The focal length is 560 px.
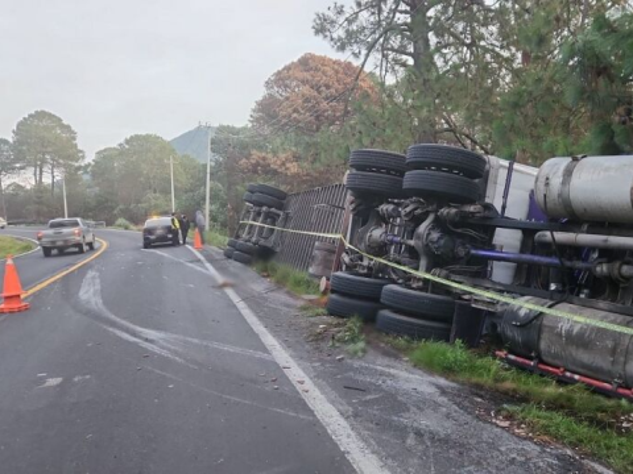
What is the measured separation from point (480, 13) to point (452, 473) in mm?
9178

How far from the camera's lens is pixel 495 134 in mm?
7915

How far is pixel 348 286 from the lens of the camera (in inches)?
280

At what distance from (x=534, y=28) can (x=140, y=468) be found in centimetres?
705

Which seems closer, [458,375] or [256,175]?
[458,375]

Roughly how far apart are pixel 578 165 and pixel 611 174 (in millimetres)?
419

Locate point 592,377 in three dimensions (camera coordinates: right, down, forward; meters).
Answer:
(2.17, 1.10, 4.27)

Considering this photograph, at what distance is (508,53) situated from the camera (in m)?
9.62

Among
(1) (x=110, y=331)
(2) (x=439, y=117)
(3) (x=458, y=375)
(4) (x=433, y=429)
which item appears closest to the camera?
(4) (x=433, y=429)

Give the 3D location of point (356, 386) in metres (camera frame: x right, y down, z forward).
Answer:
(0.34, 1.24, 4.66)

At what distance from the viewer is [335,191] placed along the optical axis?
11.9 meters

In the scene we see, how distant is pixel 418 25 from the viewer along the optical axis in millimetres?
10957

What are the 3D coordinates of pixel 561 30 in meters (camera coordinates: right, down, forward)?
(3.37, -2.85, 7.52)

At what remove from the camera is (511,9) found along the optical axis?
961 centimetres

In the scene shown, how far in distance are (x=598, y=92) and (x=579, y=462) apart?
3.43 meters

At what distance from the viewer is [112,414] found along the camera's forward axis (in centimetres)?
423

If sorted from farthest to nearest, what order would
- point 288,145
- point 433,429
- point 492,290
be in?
point 288,145 → point 492,290 → point 433,429

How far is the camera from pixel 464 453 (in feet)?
10.9

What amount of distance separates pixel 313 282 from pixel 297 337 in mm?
3775

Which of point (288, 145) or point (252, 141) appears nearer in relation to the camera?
point (288, 145)

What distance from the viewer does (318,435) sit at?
12.0ft

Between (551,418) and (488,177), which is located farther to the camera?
(488,177)

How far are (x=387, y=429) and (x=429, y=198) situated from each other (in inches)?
138
